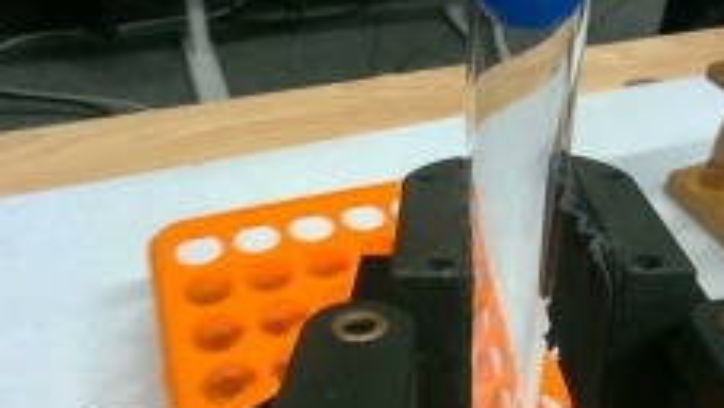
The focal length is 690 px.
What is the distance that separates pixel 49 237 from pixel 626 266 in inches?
13.22

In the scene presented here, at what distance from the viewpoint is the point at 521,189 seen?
3.04 inches

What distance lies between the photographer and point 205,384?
23.1cm

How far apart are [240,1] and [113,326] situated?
186.0 centimetres

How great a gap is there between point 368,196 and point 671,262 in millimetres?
238

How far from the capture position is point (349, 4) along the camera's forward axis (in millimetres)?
2107

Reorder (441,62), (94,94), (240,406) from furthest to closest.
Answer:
(441,62) > (94,94) > (240,406)

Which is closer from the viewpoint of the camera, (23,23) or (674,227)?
(674,227)

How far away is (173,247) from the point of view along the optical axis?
11.08 inches

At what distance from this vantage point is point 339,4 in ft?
6.902

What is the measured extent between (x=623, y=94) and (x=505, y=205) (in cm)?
44.9

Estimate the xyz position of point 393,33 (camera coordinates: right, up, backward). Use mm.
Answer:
(97, 485, -1968)

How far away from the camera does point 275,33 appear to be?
1.952 meters

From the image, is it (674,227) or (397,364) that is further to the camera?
(674,227)

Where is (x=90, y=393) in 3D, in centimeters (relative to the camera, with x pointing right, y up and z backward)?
(-10.4, -7.4, -28.6)

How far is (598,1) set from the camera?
2.227 metres

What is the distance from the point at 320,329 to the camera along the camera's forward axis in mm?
71

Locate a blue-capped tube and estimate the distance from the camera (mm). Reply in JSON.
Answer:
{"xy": [527, 132], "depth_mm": 73}
